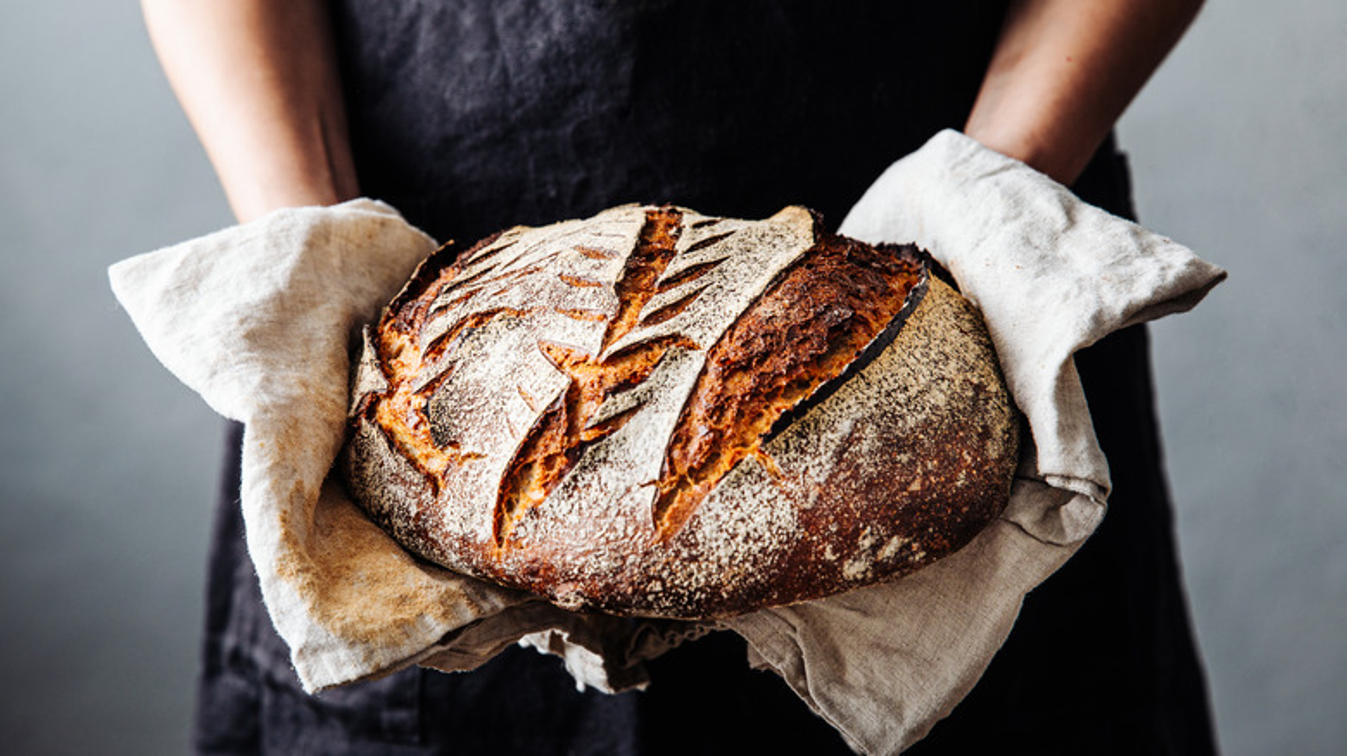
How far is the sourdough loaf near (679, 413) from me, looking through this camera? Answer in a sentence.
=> The sourdough loaf near (679, 413) sits about 53.5cm away.
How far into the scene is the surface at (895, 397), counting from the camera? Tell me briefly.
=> Depth: 54.6cm.
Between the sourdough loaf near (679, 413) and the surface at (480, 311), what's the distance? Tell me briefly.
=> Somewhere around 11.6cm.
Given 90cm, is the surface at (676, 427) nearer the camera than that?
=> yep
